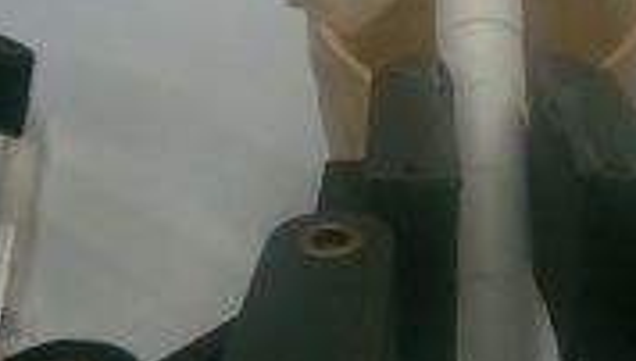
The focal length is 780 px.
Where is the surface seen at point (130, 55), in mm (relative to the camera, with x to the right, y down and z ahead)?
(-66, -45, 288)

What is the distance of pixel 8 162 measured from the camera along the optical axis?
0.253 meters

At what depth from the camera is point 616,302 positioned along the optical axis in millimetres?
75

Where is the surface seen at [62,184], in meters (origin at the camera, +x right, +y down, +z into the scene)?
(-0.078, 0.001, 0.255)

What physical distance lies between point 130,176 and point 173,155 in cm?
1.4

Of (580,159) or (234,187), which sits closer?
(580,159)

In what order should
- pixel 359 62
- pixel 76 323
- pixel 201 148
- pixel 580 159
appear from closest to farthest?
1. pixel 580 159
2. pixel 359 62
3. pixel 76 323
4. pixel 201 148

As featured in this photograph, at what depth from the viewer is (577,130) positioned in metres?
0.079

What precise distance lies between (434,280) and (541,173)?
0.81 inches

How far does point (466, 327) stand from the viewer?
86mm

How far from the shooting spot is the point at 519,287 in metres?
0.087

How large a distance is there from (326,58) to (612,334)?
0.096 meters

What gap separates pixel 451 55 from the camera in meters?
0.097

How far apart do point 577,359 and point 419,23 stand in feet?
0.360

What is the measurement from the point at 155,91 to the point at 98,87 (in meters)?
0.022

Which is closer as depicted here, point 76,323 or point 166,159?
point 76,323

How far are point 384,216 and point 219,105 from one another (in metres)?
0.193

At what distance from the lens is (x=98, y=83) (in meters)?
0.281

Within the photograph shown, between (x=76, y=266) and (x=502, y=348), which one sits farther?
(x=76, y=266)

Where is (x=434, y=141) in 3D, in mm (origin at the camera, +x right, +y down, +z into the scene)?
(12, -4, 81)

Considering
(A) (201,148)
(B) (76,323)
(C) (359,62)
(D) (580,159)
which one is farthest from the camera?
(A) (201,148)

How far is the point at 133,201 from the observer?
9.63 inches

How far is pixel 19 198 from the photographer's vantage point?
246 millimetres
